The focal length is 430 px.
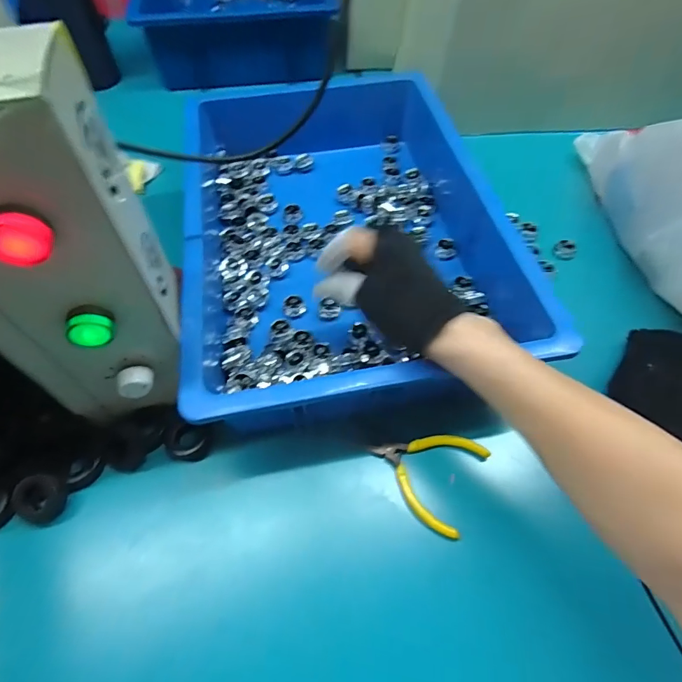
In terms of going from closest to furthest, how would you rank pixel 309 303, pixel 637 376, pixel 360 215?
pixel 637 376, pixel 309 303, pixel 360 215

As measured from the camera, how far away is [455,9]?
0.693 meters

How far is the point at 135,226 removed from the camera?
283mm

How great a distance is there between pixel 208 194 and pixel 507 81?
0.582 m

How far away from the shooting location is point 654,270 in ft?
1.514

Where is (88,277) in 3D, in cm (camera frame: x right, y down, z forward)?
(-15.7, -3.9, 26.4)

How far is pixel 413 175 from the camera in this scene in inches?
21.87

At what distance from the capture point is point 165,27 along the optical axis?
63.2cm

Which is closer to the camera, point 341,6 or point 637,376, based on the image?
point 637,376

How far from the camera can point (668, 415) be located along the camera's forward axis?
34.3cm

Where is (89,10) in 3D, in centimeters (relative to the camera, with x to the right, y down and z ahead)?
(-37.8, -49.6, 63.8)

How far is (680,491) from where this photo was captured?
0.744 feet

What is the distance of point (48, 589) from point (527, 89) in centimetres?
95.9

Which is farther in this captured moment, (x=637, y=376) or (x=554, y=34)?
(x=554, y=34)

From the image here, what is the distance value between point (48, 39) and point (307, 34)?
24.37 inches

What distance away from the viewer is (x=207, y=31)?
2.173 ft

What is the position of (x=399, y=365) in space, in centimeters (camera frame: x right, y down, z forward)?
(4.5, 1.9, 32.6)

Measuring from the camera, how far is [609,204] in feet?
1.802

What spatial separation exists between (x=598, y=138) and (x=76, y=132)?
2.107 ft

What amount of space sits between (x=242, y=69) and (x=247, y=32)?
0.055 m

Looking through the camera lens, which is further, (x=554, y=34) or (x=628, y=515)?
(x=554, y=34)

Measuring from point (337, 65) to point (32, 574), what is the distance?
32.26 inches

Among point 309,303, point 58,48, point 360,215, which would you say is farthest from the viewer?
point 360,215
